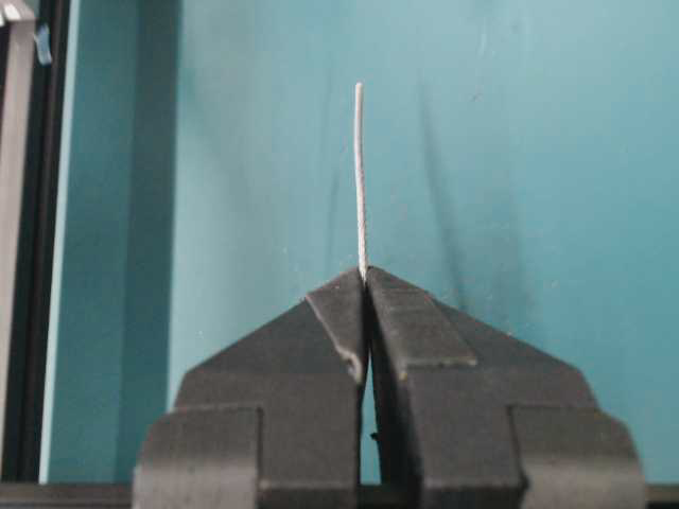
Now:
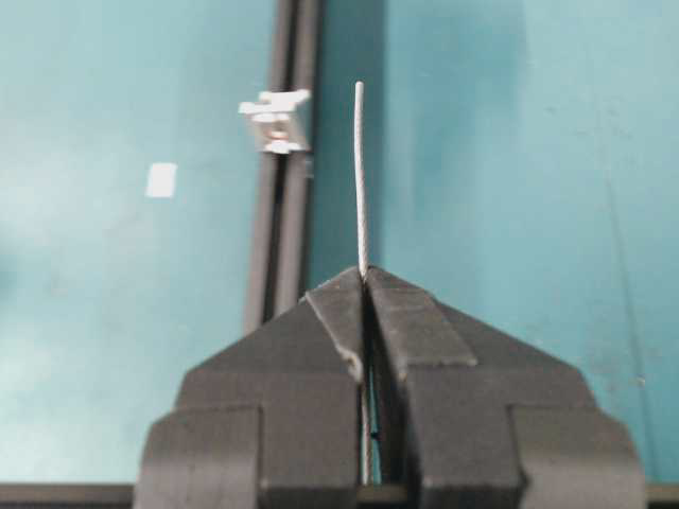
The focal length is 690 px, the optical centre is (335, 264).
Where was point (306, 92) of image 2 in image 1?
out of view
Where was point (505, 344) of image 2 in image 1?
on the gripper
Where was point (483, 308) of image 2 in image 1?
[307, 240]
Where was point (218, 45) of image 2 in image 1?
out of view
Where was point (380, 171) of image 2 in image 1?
[169, 47]
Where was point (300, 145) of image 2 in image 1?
[21, 15]
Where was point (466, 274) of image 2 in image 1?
[285, 193]
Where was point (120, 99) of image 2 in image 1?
out of view
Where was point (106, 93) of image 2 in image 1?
out of view
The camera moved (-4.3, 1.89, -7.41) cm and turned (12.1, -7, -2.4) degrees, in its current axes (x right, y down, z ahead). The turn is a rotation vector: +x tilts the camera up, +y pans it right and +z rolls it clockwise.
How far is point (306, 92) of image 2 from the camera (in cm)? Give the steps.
Match in image 1: out of view, so can't triangulate
Depth by eye ≈ 27.9 cm
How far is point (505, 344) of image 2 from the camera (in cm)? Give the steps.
Match in image 1: it moves with the camera, so can't triangulate
Depth by eye ≈ 9.3 cm
